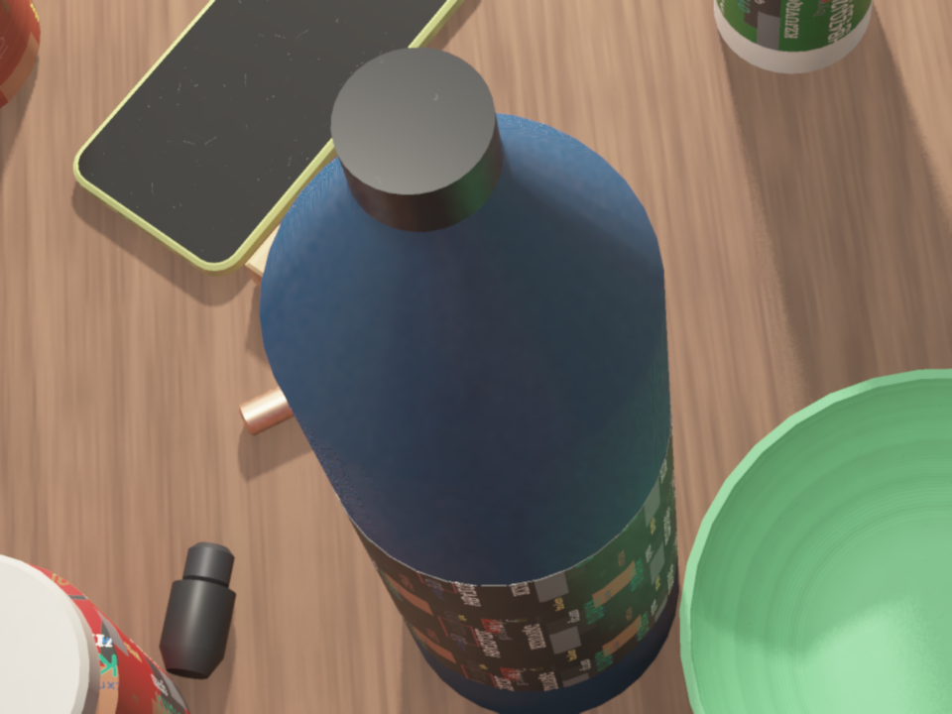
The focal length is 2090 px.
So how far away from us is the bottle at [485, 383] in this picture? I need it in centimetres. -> Seen from the camera, the bottle at [485, 383] lies at a depth of 41.7 centimeters.
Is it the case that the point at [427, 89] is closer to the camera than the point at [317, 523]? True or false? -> true
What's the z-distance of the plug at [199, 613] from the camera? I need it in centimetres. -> The depth of the plug at [199, 613] is 65.3 centimeters.
